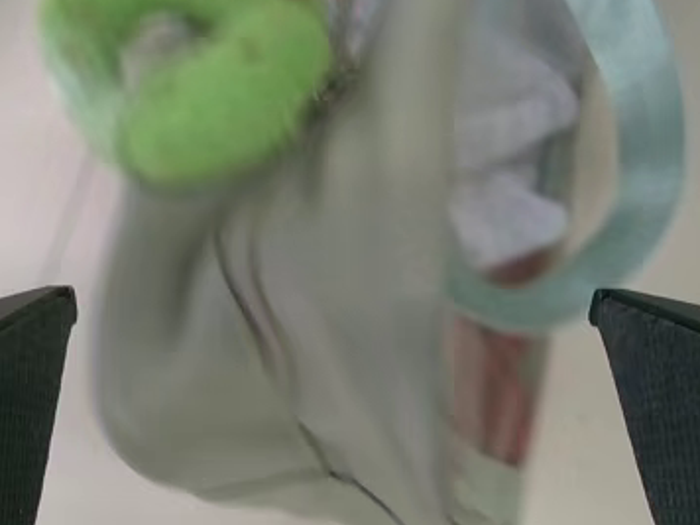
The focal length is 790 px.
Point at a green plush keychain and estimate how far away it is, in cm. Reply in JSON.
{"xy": [223, 105], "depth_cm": 13.9}
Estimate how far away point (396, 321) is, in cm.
13.3
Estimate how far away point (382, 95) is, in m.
0.145
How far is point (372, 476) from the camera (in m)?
0.145
